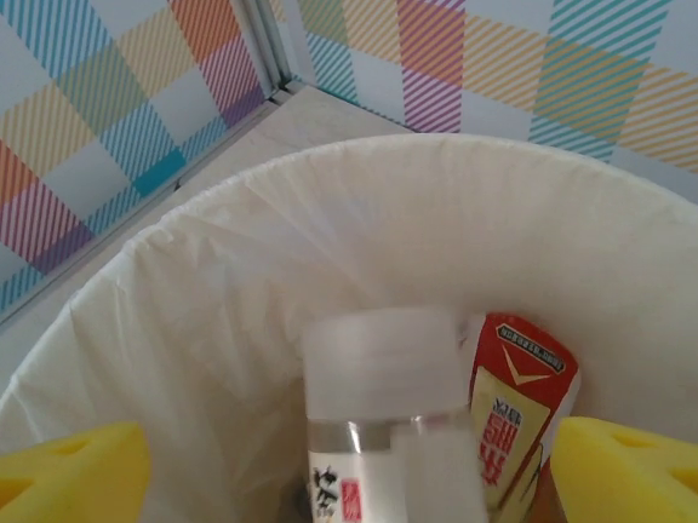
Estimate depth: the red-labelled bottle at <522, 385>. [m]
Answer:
0.237 m
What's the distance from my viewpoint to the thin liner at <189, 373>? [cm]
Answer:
22.8 cm
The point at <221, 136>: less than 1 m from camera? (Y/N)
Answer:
Y
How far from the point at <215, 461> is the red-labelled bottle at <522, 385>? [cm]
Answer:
17.0 cm
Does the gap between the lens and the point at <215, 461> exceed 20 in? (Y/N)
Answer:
N
